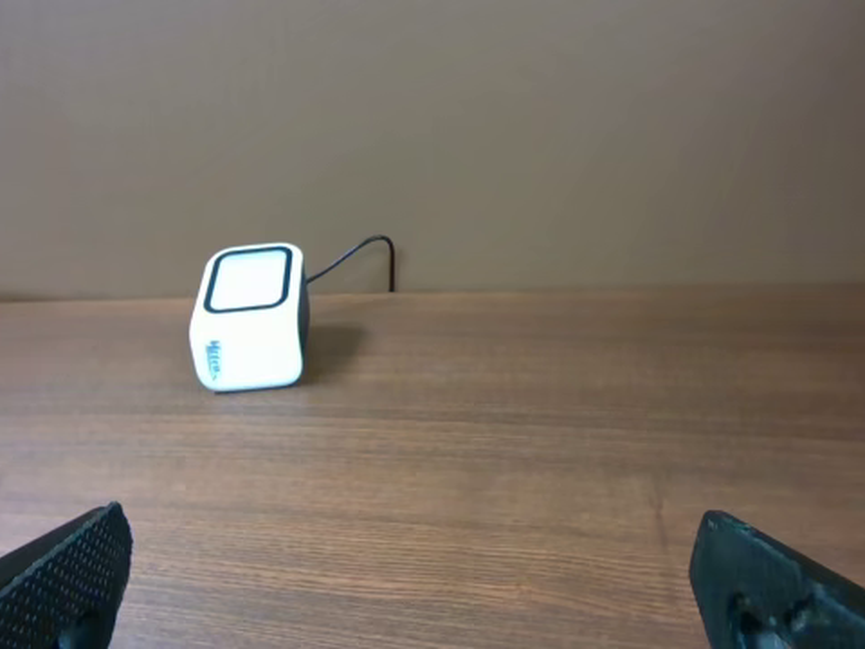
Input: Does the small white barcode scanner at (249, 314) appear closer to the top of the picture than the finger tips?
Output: Yes.
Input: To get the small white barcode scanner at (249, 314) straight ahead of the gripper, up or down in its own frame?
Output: It's down.
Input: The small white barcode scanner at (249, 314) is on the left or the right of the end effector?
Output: Confirmed: left.
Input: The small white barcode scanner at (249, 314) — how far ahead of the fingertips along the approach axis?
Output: 35.9 cm ahead.
